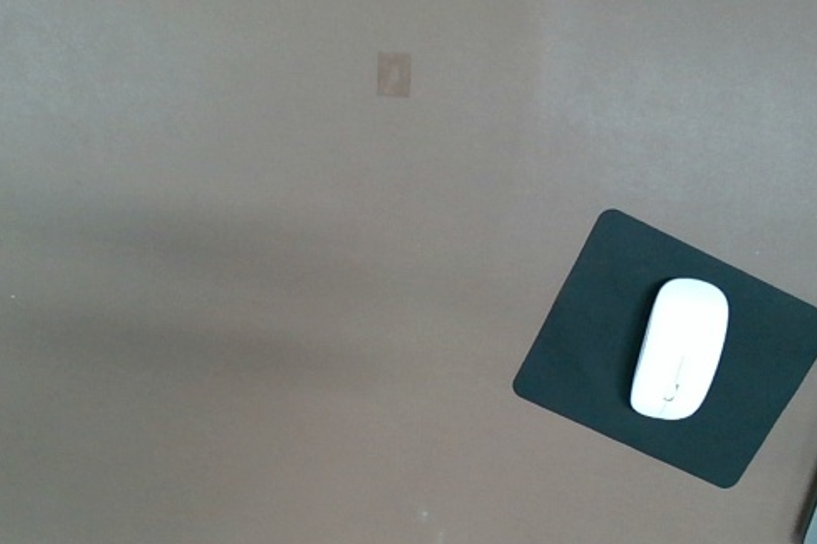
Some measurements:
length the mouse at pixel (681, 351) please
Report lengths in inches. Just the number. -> 4.3
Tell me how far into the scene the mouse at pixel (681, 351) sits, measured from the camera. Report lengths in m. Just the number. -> 0.482
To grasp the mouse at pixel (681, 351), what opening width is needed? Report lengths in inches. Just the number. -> 2.3
